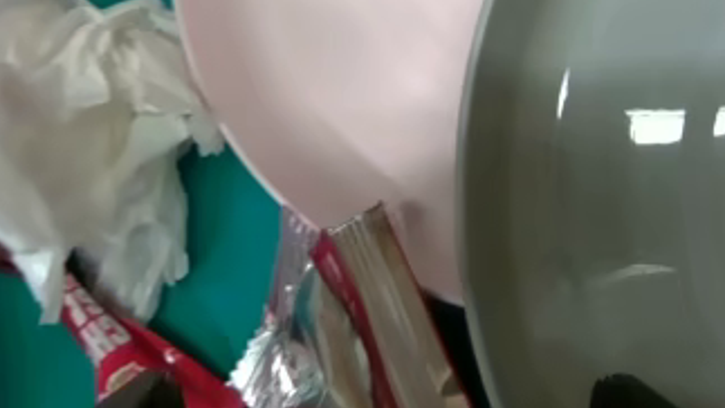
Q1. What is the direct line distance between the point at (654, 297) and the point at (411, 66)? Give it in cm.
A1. 7.5

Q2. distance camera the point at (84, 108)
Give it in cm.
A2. 14.7

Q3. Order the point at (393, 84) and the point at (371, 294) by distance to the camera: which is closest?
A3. point at (371, 294)

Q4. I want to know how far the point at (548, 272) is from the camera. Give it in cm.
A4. 12.3

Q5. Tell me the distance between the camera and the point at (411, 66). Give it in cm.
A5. 16.8

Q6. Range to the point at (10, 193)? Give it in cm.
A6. 12.8

